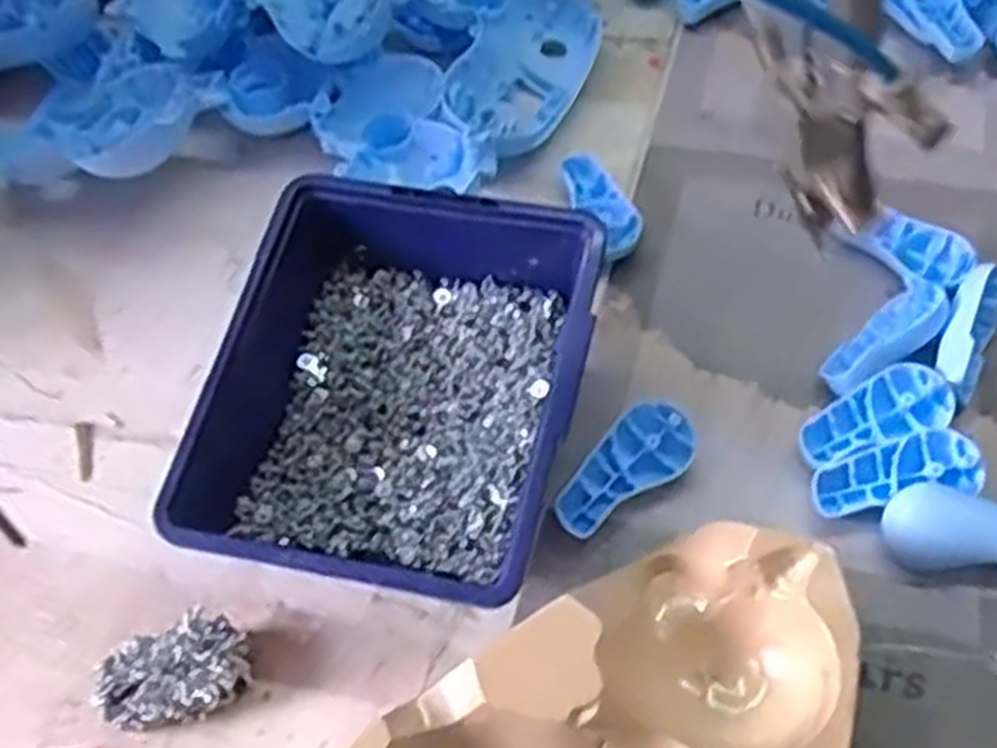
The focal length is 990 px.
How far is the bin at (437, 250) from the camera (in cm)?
41.8
